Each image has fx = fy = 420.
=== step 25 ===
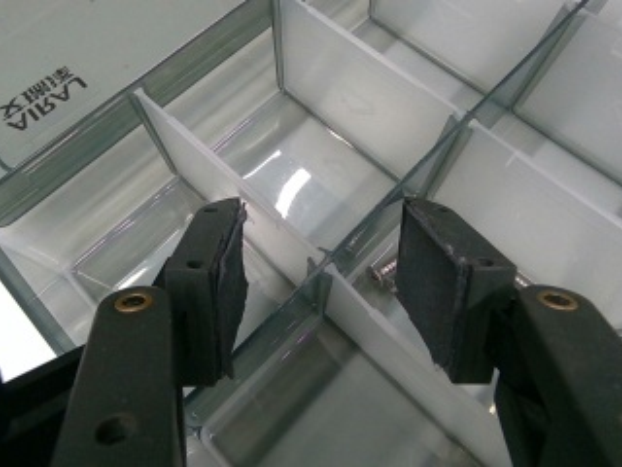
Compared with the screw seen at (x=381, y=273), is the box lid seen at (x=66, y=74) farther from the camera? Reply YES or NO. YES
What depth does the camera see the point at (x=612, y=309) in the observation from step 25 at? Seen from the camera, the point at (x=612, y=309) in the observation from step 25 lies at a depth of 0.108 m.
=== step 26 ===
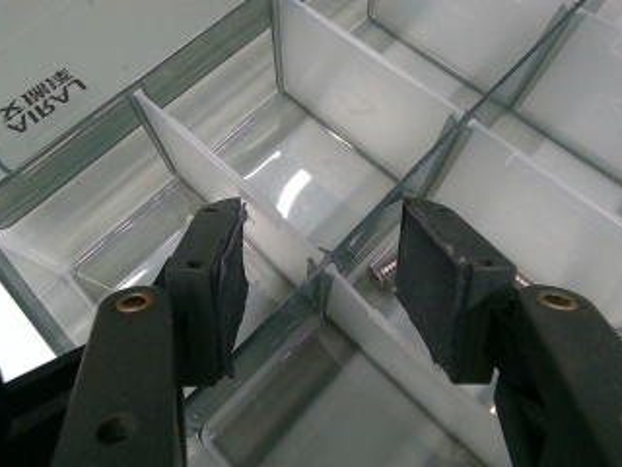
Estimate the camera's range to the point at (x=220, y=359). The camera depth at the point at (x=220, y=359) is 0.073 m.
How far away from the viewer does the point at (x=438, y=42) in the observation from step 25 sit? The range from the camera to the point at (x=438, y=42) in the observation from step 25 is 0.149 m.
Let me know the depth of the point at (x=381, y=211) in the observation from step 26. Looking through the camera, the point at (x=381, y=211) in the observation from step 26 is about 0.088 m away.
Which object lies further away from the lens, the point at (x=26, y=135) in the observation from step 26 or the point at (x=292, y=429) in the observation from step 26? From the camera's viewpoint, the farther of the point at (x=26, y=135) in the observation from step 26 and the point at (x=292, y=429) in the observation from step 26 is the point at (x=26, y=135) in the observation from step 26.
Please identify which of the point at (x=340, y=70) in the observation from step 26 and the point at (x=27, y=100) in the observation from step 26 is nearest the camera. In the depth comparison of the point at (x=340, y=70) in the observation from step 26 and the point at (x=27, y=100) in the observation from step 26, the closer one is the point at (x=340, y=70) in the observation from step 26.
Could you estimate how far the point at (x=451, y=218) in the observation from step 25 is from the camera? The estimated depth of the point at (x=451, y=218) in the observation from step 25 from the camera is 0.081 m.
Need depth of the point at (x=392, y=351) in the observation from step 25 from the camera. The distance from the camera to the point at (x=392, y=351) in the observation from step 25 comes out to 0.095 m.
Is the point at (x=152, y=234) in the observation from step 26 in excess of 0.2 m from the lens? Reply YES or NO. NO
